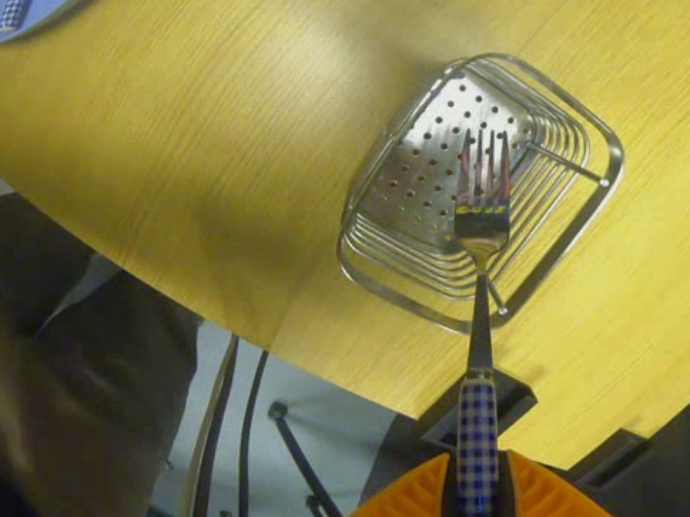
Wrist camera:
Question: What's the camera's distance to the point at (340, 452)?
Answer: 1.20 m.

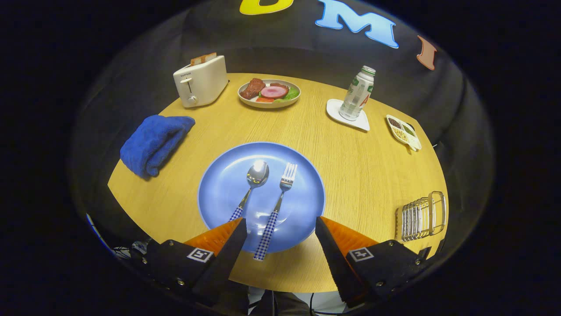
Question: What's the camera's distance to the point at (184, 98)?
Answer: 0.33 m.

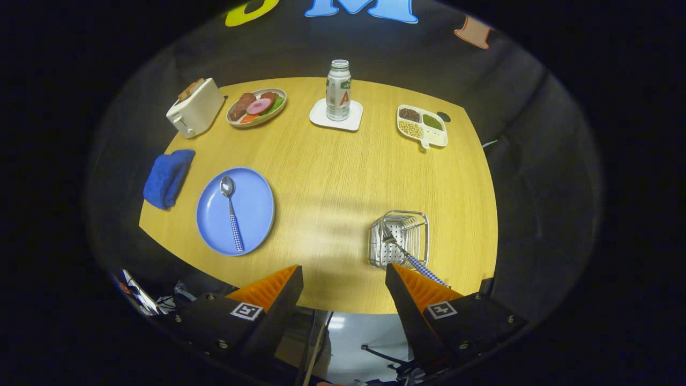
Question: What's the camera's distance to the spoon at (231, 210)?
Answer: 0.31 m.

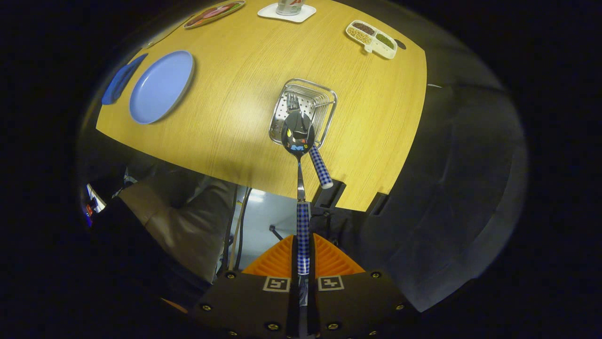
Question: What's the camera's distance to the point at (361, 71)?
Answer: 0.26 m.

